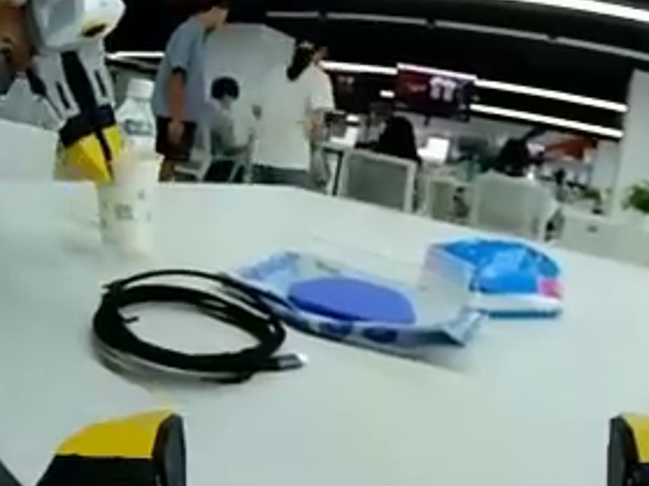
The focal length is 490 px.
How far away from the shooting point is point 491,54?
180.69 inches

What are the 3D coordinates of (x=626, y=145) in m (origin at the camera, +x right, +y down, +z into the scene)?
(3.001, -0.943, 4.160)

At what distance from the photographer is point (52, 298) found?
323 millimetres

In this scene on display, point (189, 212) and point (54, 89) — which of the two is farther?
point (189, 212)

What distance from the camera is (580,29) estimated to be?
12.896ft

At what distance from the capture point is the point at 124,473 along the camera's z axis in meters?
0.084

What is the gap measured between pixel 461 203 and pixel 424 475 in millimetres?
2843

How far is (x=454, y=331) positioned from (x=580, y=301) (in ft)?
1.170

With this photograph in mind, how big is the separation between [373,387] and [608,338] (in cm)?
31.3

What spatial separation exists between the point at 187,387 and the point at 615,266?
42.64 inches

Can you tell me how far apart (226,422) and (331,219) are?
780 millimetres

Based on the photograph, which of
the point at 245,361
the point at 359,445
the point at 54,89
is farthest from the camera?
the point at 54,89

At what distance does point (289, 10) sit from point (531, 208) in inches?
133.36

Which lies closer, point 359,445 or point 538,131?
point 359,445

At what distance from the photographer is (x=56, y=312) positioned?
304 millimetres

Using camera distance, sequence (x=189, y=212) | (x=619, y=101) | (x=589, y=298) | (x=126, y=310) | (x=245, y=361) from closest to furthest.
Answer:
(x=245, y=361)
(x=126, y=310)
(x=589, y=298)
(x=189, y=212)
(x=619, y=101)

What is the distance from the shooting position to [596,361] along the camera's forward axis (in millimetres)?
382

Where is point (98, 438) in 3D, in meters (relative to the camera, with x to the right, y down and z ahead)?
(-0.051, 0.044, 0.095)

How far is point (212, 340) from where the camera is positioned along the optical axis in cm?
32.2

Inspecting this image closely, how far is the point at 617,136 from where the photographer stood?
4.292 m

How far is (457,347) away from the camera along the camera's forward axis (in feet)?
1.262

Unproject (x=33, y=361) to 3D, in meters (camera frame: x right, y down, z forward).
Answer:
(-0.164, 0.068, 0.235)

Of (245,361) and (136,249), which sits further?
(136,249)
